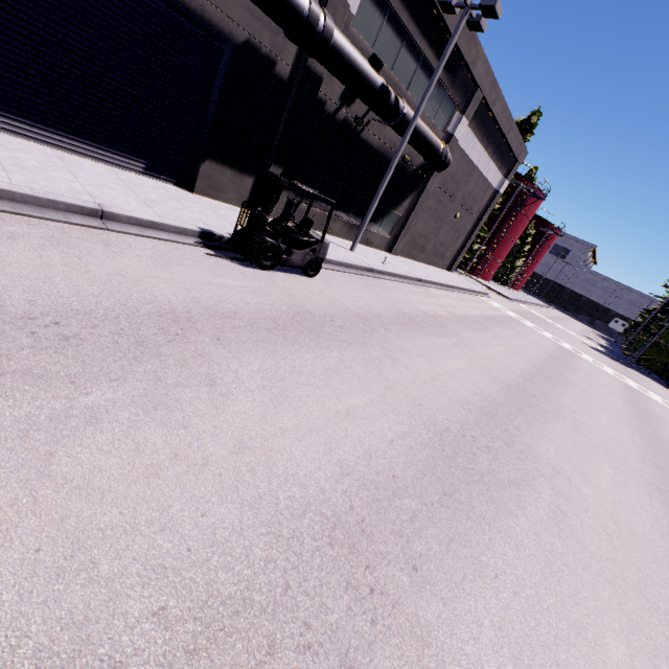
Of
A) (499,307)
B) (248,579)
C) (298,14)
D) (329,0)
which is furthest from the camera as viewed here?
(499,307)

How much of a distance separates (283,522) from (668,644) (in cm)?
458

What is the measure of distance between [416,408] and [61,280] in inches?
223

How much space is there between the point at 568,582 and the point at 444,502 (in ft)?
5.17

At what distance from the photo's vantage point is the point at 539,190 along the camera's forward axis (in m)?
40.5

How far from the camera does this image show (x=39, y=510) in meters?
2.25

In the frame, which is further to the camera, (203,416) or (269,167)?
(269,167)

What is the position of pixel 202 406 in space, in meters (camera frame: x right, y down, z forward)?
(-1.46, 0.79, 3.70)

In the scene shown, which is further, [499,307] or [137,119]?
[499,307]

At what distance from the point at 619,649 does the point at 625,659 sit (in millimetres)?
72

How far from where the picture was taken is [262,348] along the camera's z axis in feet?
17.4

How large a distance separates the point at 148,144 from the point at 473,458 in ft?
39.2

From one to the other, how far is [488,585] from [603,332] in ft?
313

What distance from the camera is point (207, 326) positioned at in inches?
203

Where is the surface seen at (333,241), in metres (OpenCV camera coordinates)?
(-0.03, -4.43, 16.00)

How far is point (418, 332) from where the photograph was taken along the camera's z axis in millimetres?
9977

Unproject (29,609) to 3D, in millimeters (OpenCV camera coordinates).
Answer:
(-1687, 1525, 1852)

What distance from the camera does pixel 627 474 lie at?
24.9 ft

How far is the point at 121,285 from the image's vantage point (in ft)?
16.6

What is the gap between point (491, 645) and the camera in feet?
9.26

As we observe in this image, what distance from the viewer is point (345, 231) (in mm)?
18000

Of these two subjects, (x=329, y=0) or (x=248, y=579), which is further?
(x=329, y=0)

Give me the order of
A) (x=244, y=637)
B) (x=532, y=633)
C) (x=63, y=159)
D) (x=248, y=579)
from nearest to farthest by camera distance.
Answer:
1. (x=244, y=637)
2. (x=248, y=579)
3. (x=532, y=633)
4. (x=63, y=159)
